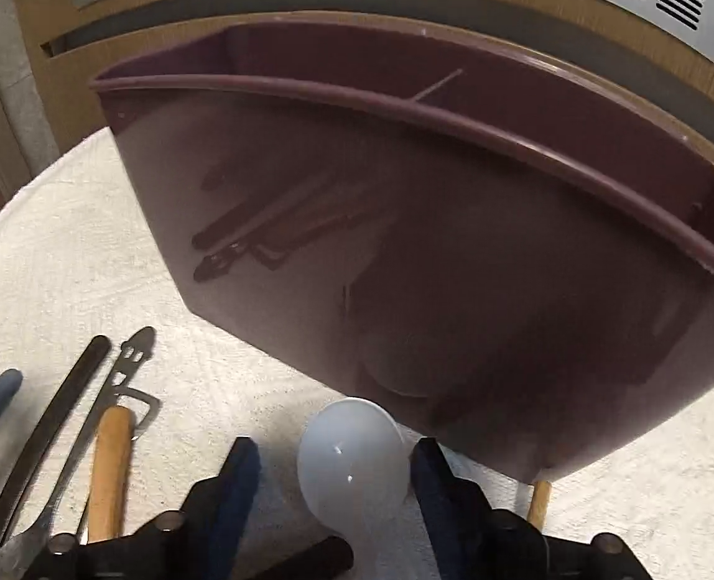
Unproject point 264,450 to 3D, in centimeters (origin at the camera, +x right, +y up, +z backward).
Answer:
(-3.1, -5.3, -11.6)

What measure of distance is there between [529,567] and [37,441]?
0.558 feet

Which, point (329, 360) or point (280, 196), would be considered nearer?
point (280, 196)

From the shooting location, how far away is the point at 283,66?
12.8cm

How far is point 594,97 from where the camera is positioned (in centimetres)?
8.9

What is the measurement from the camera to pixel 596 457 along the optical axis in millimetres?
85

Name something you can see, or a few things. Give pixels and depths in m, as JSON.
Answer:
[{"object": "white spoon", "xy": [352, 466], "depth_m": 0.107}]

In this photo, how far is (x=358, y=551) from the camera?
0.314 ft

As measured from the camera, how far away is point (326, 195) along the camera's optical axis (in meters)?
0.07

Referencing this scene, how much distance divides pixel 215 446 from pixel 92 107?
513mm

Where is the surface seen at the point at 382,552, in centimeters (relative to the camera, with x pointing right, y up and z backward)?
(0.9, -7.9, -9.6)

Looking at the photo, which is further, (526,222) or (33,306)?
(33,306)

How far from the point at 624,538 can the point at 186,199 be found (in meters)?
0.19

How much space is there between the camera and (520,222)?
55 millimetres

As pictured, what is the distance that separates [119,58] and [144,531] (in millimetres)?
463

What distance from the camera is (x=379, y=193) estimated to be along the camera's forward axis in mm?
65

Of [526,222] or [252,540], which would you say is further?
[252,540]

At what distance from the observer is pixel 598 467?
0.373ft
